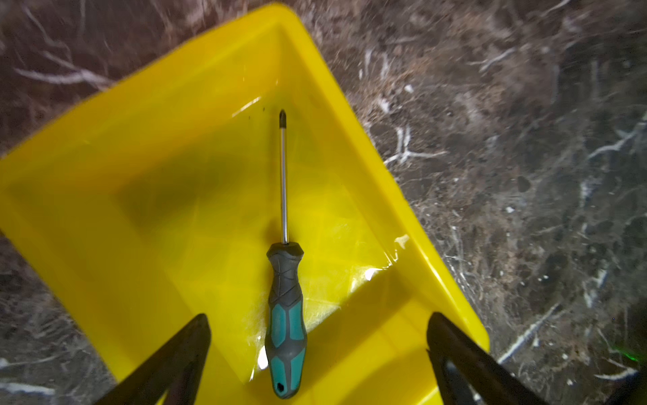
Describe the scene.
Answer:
A screwdriver with a black and teal handle lies inside a yellow bin. The bin sits on a dark, marbled surface with pale veins. Two dark gripper fingers are visible at the bottom of the view.
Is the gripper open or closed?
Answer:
The gripper is open.
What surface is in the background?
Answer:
A dark, marble-like surface with white veins
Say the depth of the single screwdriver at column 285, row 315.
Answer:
6.3 inches
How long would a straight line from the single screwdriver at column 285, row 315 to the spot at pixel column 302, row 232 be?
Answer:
2.5 inches
